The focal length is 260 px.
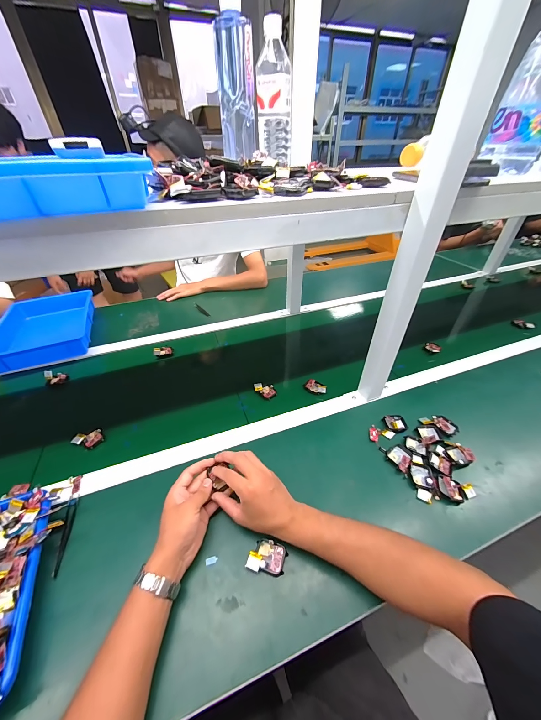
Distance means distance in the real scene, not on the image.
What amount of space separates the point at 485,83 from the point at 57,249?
49.4cm

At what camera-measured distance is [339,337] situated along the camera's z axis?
864 mm

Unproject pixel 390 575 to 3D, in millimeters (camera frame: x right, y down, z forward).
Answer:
(143, 255, 309)

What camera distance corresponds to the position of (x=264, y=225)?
33.8 centimetres

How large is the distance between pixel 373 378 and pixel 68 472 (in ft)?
2.089

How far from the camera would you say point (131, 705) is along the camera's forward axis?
25.9cm

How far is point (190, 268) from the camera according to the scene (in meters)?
1.127

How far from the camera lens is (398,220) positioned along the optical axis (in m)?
0.397

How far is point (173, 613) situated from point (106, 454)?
1.017 feet

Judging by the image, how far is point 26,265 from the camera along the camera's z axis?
0.919 feet

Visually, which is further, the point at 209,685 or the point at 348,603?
the point at 348,603

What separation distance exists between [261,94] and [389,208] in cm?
36.6

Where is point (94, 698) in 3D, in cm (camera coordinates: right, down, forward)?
(-17.1, 32.8, 25.3)

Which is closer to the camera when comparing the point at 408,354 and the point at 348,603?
the point at 348,603

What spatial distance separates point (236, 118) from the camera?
0.462m

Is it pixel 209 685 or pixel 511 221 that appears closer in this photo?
pixel 209 685

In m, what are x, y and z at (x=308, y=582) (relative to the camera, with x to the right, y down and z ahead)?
(0.053, 0.309, 0.362)

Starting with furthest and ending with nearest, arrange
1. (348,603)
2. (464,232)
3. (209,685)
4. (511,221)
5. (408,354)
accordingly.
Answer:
(464,232) > (511,221) > (408,354) > (348,603) > (209,685)

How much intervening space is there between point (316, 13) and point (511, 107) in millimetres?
401

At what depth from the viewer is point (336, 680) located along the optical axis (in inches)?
16.49

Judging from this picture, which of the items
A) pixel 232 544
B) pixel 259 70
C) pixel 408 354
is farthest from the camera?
pixel 408 354

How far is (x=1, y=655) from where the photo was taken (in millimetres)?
291

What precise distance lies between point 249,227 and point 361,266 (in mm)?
1510
